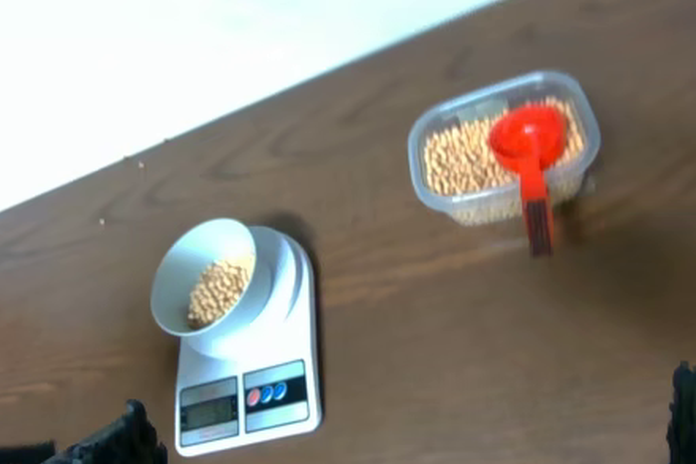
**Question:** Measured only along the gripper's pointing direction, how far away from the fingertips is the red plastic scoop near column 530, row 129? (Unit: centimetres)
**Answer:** 37.5

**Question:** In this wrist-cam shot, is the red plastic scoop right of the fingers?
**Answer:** Yes

